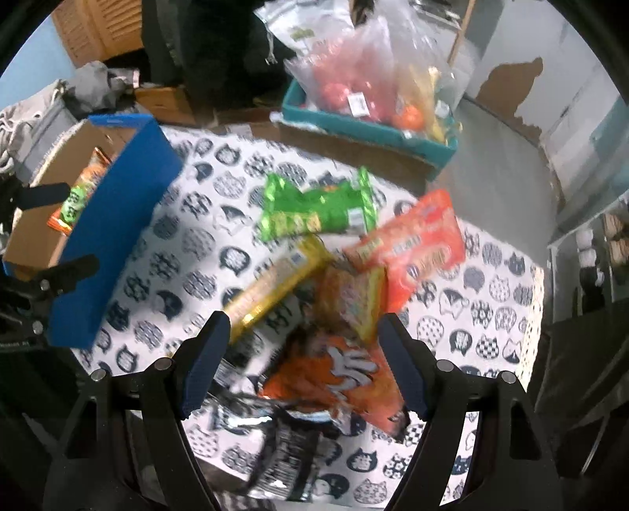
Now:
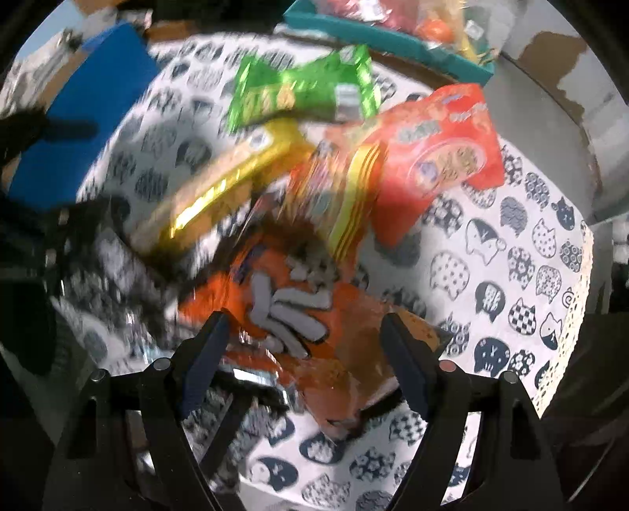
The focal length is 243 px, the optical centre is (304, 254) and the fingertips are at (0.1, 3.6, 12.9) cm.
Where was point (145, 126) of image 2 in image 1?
[182, 228]
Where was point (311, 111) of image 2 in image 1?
[330, 230]
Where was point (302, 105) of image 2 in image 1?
[325, 228]
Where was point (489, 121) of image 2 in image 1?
[454, 221]
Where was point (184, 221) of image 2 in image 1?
[249, 321]
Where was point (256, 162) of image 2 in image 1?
[298, 275]
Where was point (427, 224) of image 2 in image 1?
[413, 301]
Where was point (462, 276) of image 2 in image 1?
[438, 330]
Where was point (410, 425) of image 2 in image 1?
[418, 433]
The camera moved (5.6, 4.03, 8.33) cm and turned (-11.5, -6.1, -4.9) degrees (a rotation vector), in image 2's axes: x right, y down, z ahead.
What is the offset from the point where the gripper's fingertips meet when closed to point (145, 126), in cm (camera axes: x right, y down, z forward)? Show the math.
Same point in image 1: (182, 228)
Lens distortion: too large to triangulate
Depth by eye ≈ 19.9 cm
Right of the camera ≈ -17.7 cm
Down from the camera ≈ -14.2 cm
From the fingertips = (right, down, depth) - fingertips = (-17.7, -14.2, 19.9) - (0.1, 3.6, 12.9) = (-17.8, -17.8, 7.0) cm
Would the fingertips close on that exact spot? no
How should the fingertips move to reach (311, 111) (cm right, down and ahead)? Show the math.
Same point in image 1: (330, 230)
Lens distortion: too large to triangulate
Depth by eye ≈ 17.2 cm
Right of the camera ≈ 0.5 cm
Down from the camera ≈ -11.6 cm
From the fingertips = (right, down, depth) - fingertips = (0.5, -11.6, 17.2) - (0.1, 3.6, 12.9) = (0.4, -15.2, 4.3) cm
Would the fingertips close on that exact spot? no
